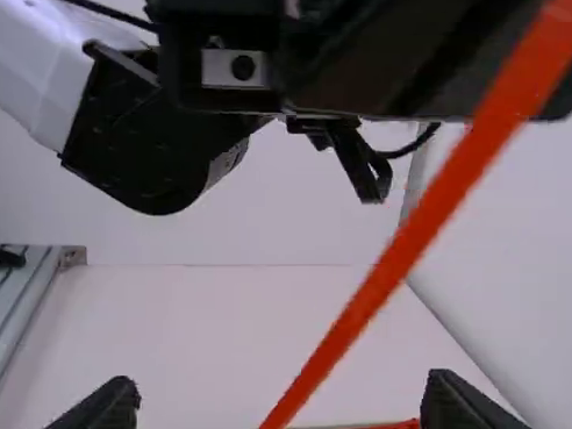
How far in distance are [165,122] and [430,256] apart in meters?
0.773

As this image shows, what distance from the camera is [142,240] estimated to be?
0.846 meters

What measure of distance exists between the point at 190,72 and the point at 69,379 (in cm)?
57.6

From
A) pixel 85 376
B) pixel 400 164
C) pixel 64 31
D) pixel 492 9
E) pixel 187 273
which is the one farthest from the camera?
pixel 400 164

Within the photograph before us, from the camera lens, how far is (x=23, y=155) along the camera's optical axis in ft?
2.467

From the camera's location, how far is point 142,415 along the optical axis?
0.526 metres

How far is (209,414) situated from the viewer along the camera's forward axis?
0.542 metres

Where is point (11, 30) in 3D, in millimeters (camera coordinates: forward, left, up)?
(197, 119, 80)

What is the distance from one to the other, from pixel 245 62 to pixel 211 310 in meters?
0.674

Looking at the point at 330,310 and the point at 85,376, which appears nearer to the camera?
the point at 85,376

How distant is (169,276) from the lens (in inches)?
33.01

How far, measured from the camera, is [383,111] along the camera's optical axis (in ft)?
0.307

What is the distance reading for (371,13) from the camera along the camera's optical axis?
70 millimetres

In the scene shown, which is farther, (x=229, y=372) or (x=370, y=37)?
(x=229, y=372)

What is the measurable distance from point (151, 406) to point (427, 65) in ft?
1.840

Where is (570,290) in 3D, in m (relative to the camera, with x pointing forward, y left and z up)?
(0.565, -0.354, -0.094)

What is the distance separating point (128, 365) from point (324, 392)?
0.875ft

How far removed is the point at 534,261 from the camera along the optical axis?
626 millimetres

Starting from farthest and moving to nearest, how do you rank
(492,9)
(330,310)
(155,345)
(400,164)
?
(400,164), (330,310), (155,345), (492,9)

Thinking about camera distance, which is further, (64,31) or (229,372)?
(229,372)

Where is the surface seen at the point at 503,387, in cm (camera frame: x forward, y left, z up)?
(66.2, -32.1, -25.6)

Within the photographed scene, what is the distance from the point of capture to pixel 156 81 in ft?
0.631
